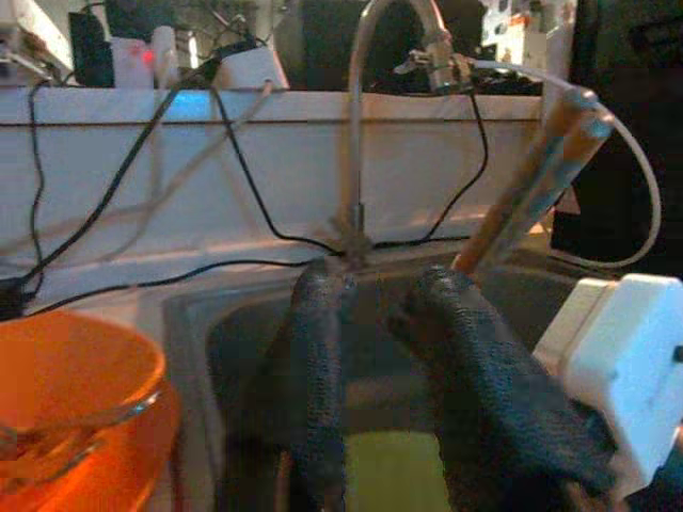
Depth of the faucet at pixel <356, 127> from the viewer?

0.552m

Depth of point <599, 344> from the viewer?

0.110m

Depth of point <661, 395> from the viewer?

0.116m

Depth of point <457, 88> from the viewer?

0.397m

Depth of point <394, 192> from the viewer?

0.670m

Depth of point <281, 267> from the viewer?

0.599m

